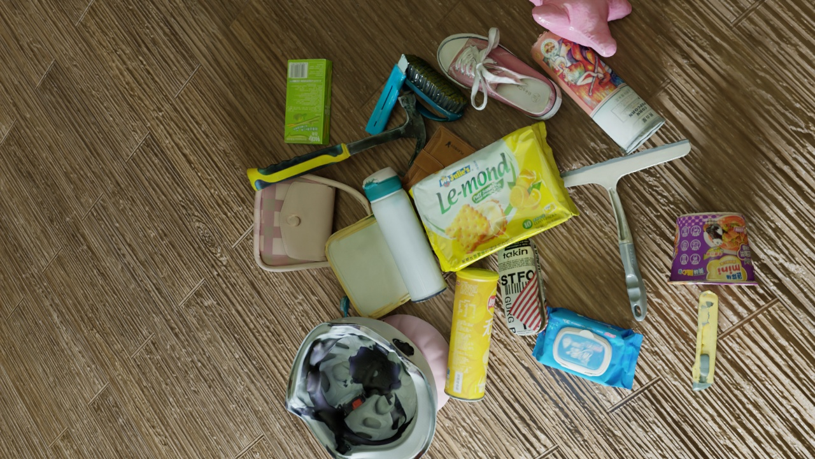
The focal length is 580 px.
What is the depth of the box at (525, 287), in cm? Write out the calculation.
Edges: (515, 243), (528, 335)
Physical size across the line of sight ≈ 14.9 cm
Apparent size = √((528 − 515)² + (335 − 243)²) = 93 px
Depth = focal length × physical size / apparent size = 580 × 14.9 / 93 = 92.9 cm
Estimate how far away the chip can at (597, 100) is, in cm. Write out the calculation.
Edges: (542, 33), (647, 139)
Physical size across the line of sight ≈ 22.2 cm
Apparent size = √((647 − 542)² + (139 − 33)²) = 149 px
Depth = focal length × physical size / apparent size = 580 × 22.2 / 149 = 86.4 cm
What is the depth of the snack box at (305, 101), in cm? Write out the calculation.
Edges: (311, 59), (306, 144)
Physical size across the line of sight ≈ 16.1 cm
Apparent size = √((311 − 306)² + (144 − 59)²) = 85 px
Depth = focal length × physical size / apparent size = 580 × 16.1 / 85 = 109.9 cm
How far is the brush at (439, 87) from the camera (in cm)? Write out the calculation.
Edges: (404, 54), (466, 106)
Physical size across the line of sight ≈ 13.6 cm
Apparent size = √((466 − 404)² + (106 − 54)²) = 81 px
Depth = focal length × physical size / apparent size = 580 × 13.6 / 81 = 97.4 cm
